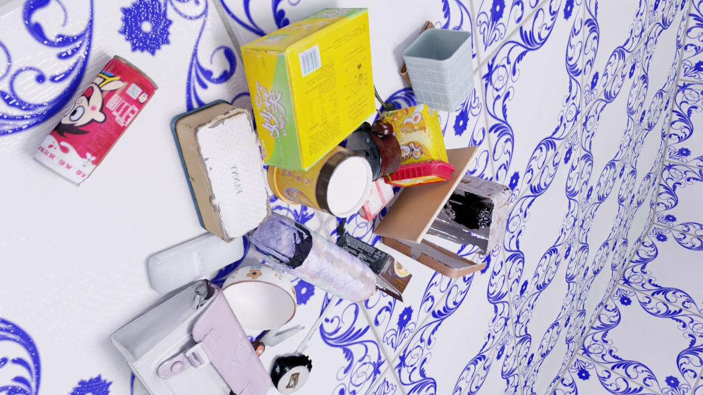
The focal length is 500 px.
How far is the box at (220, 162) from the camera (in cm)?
64.6
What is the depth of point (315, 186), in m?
0.683
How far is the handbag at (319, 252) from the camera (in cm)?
77.0
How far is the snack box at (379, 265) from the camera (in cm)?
91.3
